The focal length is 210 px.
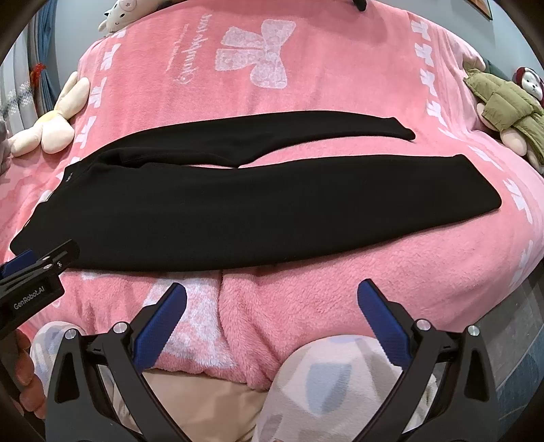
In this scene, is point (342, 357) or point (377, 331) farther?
point (342, 357)

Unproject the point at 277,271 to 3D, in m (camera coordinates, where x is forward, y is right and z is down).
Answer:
(0.174, 0.006, 0.041)

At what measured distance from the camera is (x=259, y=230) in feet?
0.602

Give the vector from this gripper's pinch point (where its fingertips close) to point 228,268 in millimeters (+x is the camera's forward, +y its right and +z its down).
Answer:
(43, -36, 3)

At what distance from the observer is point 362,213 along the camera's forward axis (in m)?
0.182

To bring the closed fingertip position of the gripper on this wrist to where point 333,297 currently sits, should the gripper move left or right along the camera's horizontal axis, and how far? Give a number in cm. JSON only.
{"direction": "right", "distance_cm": 4.9}

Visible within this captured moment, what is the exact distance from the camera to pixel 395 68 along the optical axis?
1.449 feet

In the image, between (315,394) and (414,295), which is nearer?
(315,394)

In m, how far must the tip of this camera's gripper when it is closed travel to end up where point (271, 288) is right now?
0.042

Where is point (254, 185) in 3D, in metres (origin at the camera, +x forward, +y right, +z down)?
(0.240, -0.019, -0.043)

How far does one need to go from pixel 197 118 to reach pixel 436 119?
69.8cm

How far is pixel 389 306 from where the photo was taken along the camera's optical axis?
0.079 meters

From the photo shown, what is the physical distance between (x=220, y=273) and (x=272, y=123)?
0.334 m

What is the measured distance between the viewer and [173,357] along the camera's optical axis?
0.135 m

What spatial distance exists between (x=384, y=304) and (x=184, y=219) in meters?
0.186

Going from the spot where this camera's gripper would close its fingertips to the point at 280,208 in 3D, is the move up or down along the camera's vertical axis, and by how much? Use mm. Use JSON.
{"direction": "up", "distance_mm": 49}

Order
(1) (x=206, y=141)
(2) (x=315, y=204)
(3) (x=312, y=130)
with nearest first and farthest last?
(2) (x=315, y=204), (3) (x=312, y=130), (1) (x=206, y=141)

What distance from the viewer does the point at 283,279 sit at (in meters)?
0.169

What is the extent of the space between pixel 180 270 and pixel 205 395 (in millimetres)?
118

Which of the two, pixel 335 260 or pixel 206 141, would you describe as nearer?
pixel 335 260

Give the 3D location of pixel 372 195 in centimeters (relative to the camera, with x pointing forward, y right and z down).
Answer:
(19.7, 10.5, -2.7)

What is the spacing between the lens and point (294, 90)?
45.1 cm

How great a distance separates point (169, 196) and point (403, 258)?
25.7 cm

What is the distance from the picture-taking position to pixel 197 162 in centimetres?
33.1

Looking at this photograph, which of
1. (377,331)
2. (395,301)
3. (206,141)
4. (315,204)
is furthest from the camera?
(206,141)

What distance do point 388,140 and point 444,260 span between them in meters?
0.249

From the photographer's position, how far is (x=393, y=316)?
7.2 centimetres
